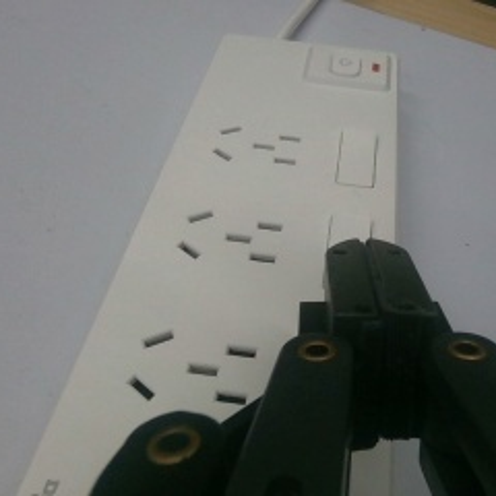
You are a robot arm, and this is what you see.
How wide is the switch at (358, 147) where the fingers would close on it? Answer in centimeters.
1.3 centimeters
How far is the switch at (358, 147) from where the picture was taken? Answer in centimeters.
17.4 centimeters from the camera.
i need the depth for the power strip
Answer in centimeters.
I'd estimate 16.0 centimeters.
